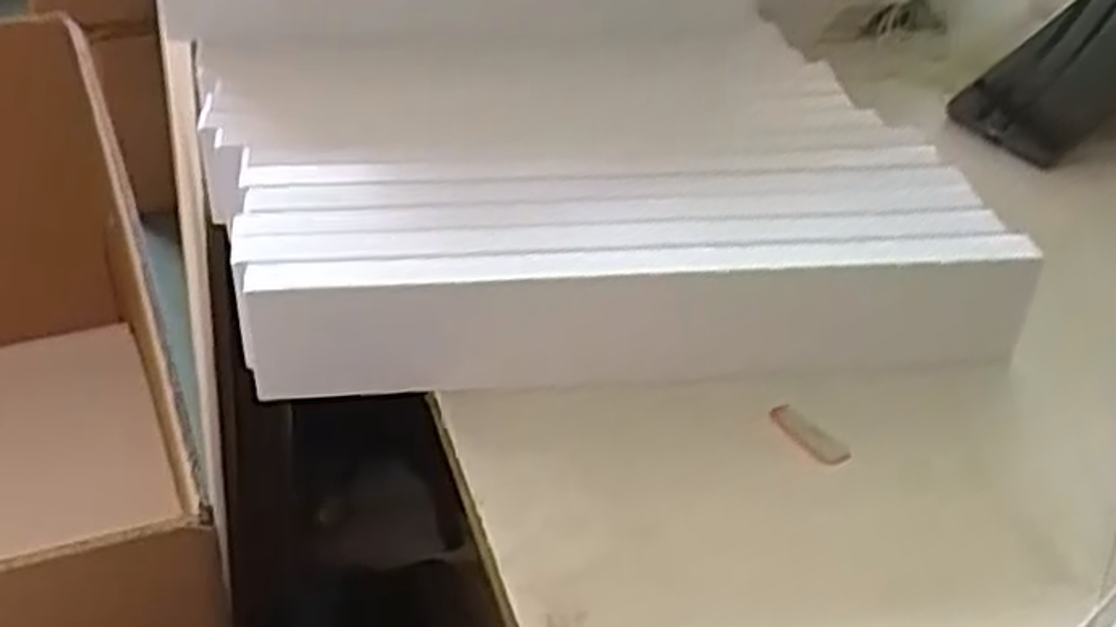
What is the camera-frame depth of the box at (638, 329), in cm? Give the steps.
Opposite edges: (247, 334), (1029, 295)
Real size across the view ≈ 29.8 cm
Size in pixels = √((1029 - 247)² + (334 - 295)²) = 783 px
Focal length ≈ 1150 px
Distance = focal length × real size / size in pixels = 1150 × 29.8 / 783 = 43.8 cm
